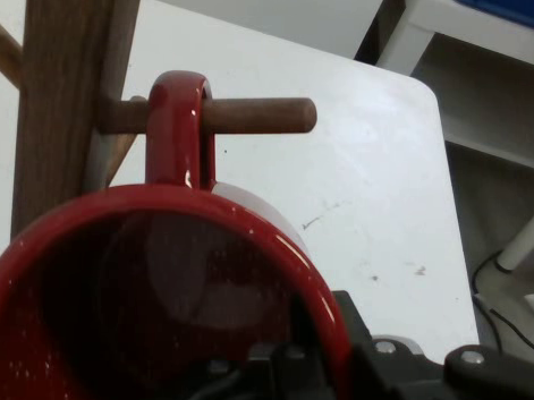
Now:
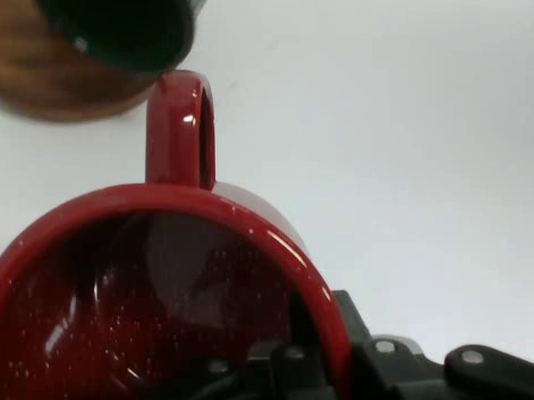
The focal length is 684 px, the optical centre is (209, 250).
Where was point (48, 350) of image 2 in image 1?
moved
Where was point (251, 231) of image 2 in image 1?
moved
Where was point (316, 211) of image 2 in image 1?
out of view
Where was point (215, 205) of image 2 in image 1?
moved
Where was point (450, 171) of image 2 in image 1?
out of view
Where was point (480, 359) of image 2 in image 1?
on the gripper
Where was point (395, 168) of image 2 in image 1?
out of view
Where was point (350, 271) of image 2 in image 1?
out of view
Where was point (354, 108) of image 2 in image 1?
out of view
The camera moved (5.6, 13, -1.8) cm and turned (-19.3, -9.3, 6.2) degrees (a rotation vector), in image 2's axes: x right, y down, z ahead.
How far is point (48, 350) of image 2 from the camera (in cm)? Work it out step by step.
Same point in image 1: it moved, so can't triangulate
Estimated depth ≈ 20.5 cm
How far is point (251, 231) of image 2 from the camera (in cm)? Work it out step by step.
Same point in image 1: it moved, so can't triangulate
Estimated depth ≈ 15.8 cm
